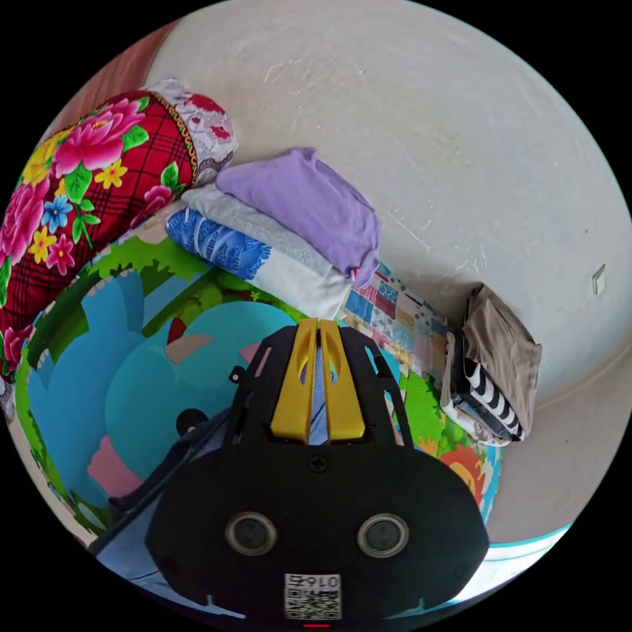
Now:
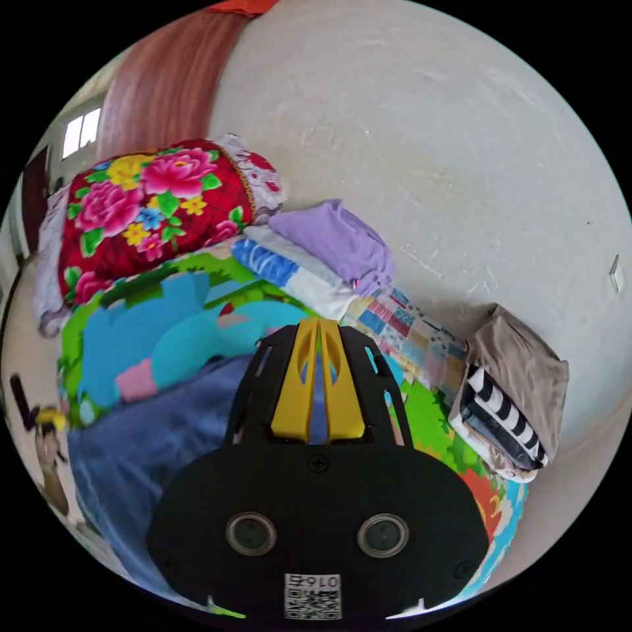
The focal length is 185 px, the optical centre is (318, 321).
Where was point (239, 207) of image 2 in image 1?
[173, 164]
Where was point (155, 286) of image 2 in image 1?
[76, 312]
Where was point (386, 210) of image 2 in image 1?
[375, 167]
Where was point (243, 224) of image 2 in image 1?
[180, 187]
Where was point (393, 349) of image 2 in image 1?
[385, 338]
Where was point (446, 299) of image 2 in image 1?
[431, 273]
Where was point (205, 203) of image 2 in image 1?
[126, 168]
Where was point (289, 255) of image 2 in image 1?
[254, 231]
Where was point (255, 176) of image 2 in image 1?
[197, 120]
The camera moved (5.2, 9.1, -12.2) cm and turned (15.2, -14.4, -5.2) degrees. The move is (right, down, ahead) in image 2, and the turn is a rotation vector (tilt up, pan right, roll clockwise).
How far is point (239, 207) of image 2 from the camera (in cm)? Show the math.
Same point in image 1: (173, 164)
Lens distortion: too large to triangulate
Estimated depth ≈ 52.6 cm
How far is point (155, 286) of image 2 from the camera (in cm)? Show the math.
Same point in image 1: (76, 312)
Lens distortion: too large to triangulate
Estimated depth ≈ 36.5 cm
